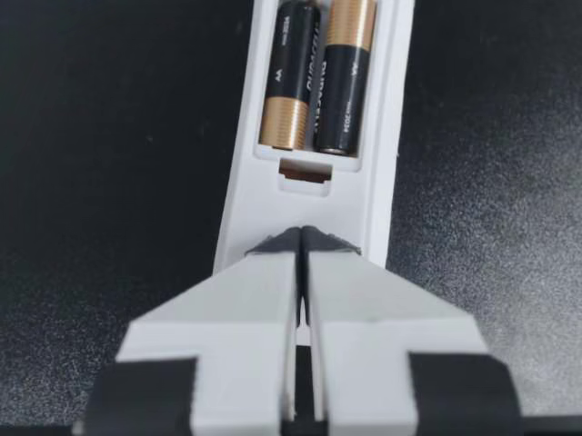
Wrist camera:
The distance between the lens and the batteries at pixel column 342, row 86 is 190 mm.
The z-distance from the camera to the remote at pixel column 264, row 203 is 186 mm.
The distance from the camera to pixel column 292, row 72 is 194 mm.
